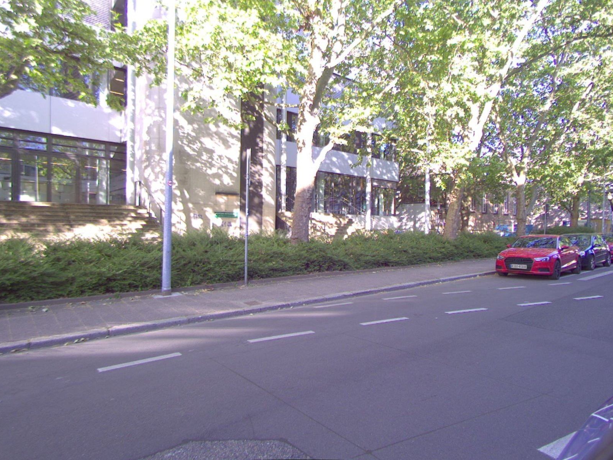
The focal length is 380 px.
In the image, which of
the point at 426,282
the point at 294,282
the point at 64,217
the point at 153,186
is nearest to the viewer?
the point at 294,282

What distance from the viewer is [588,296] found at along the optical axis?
8.65 meters

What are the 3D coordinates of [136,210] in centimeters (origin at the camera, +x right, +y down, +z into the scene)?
(-711, -80, 1576)

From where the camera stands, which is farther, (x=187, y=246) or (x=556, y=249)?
(x=556, y=249)

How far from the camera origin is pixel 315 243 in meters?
11.5

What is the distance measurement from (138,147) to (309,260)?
35.5 feet

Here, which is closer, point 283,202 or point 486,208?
point 283,202

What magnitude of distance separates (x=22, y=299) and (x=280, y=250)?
596 centimetres

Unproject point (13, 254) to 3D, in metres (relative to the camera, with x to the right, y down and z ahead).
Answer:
(-5.61, 0.45, 7.17)

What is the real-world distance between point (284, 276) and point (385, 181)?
25424 millimetres

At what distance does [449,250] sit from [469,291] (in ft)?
21.7

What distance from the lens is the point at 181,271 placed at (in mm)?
8815

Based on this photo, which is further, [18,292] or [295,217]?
[295,217]

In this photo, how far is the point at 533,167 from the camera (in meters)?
24.2

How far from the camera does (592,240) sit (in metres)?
16.9

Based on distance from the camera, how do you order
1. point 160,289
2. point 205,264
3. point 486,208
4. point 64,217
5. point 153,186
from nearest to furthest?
1. point 160,289
2. point 205,264
3. point 64,217
4. point 153,186
5. point 486,208

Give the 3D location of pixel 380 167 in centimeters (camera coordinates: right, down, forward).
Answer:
(644, -523, 3313)

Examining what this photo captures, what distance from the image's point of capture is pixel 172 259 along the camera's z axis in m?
9.02

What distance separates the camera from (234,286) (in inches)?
354

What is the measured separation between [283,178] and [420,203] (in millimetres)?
26262

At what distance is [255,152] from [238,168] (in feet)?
4.27

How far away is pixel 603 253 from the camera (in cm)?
1612

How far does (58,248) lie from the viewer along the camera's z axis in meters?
7.74
